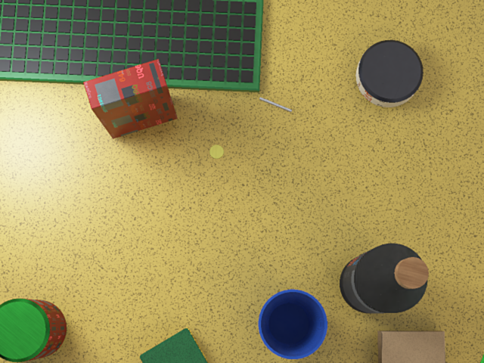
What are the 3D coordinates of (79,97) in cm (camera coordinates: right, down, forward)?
(-21.7, -11.3, 118.8)

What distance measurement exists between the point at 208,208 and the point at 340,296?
0.207 meters

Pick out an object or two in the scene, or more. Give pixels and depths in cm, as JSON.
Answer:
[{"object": "coin", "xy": [216, 151], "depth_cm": 117.5}, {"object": "can", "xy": [389, 73], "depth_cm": 115.7}]

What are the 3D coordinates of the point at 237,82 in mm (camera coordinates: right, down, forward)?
(-6, -132, 1176)

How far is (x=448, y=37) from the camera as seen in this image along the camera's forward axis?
1201 millimetres

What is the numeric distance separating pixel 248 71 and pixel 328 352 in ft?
1.250

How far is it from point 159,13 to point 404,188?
1.314 ft

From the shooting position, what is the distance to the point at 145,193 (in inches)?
46.01

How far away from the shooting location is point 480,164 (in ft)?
3.855

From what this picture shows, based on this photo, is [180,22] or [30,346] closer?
[30,346]

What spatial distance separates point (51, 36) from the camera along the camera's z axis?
1.183 metres

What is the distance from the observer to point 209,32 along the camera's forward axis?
3.885 ft

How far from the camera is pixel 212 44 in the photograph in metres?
1.185

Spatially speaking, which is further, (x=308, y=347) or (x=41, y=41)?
(x=41, y=41)

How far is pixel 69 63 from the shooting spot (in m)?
1.181

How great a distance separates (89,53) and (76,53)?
1.7cm

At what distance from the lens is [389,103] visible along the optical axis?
1.159 metres

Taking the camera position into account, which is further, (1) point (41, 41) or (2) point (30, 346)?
(1) point (41, 41)
